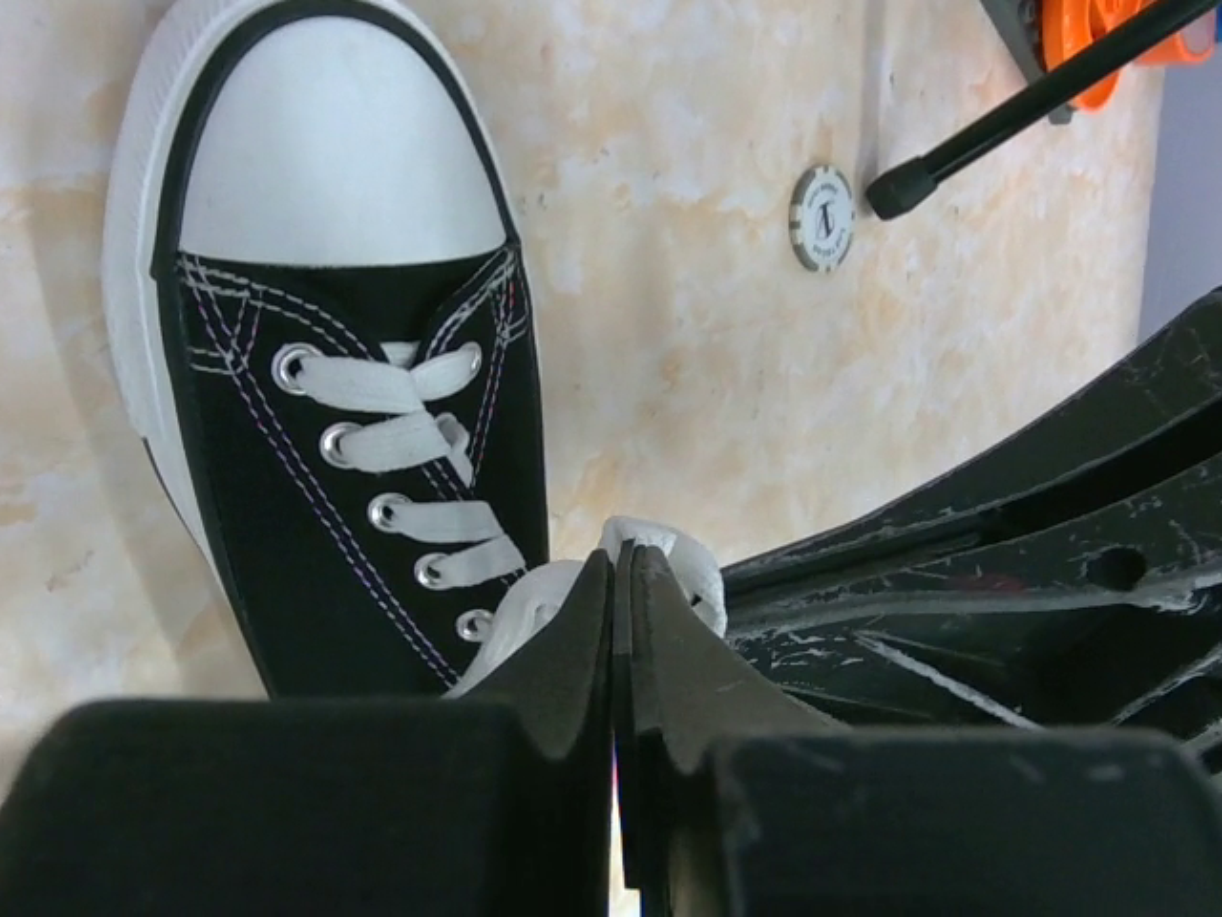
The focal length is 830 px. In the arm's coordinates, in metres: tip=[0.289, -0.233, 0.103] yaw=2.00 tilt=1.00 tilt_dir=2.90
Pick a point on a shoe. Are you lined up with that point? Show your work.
Shoe: at (319, 285)
Going straight down, the gripper lands at: (505, 530)
Offset right in the picture ≈ -0.034 m
Offset up in the picture ≈ 0.050 m
Picture right, in the arm's axes = (cos(yaw), sin(yaw)) = (cos(2.00), sin(2.00)) = (-0.416, 0.909)
Picture up, in the arm's axes = (-sin(yaw), cos(yaw)) = (-0.909, -0.416)
Move = offset right · picture right + offset up · picture up = -0.034 · (-0.416, 0.909) + 0.050 · (-0.909, -0.416) = (-0.031, -0.052) m
New position = tip + move = (0.289, -0.233) + (-0.031, -0.052) = (0.258, -0.285) m
Length of the move = √((-0.031)² + (-0.052)²) = 0.061 m
Lined up (within 0.02 m)? 0.061 ≥ 0.02, so no
